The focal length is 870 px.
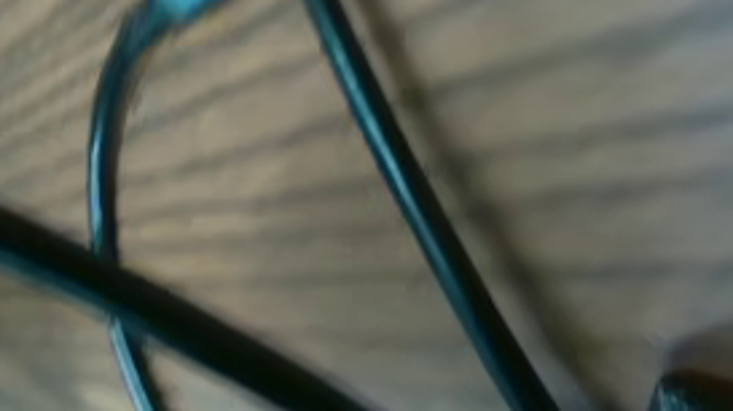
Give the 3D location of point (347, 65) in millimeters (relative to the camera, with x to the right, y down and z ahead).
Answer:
(-3, -19, 119)

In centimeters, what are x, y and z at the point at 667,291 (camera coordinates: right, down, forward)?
(3.2, 0.9, 10.2)

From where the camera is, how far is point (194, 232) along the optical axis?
16.3cm

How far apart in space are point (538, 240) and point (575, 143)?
1.4 centimetres

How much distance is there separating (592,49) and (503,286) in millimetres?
33

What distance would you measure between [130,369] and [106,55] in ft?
0.23

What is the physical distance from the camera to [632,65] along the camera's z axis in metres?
0.10

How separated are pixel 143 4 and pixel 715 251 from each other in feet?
0.33

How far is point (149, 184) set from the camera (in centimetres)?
16.9

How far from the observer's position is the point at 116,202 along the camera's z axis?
0.18m

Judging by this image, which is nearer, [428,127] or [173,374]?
[428,127]

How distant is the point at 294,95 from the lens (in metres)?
0.13

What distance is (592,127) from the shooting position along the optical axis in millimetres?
102

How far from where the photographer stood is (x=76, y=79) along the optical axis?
7.04 inches

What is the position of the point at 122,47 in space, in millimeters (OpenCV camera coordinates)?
(-46, -30, 159)

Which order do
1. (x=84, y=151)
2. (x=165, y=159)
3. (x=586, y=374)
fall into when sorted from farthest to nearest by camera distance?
(x=84, y=151), (x=165, y=159), (x=586, y=374)

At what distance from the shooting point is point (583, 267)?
0.11m

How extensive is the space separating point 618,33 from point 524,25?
0.01m

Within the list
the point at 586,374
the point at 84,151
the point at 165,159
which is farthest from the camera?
the point at 84,151

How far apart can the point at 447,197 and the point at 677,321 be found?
3.1cm

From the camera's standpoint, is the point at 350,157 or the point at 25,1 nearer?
the point at 350,157

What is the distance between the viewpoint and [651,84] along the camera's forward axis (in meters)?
0.10

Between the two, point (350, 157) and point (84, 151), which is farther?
point (84, 151)
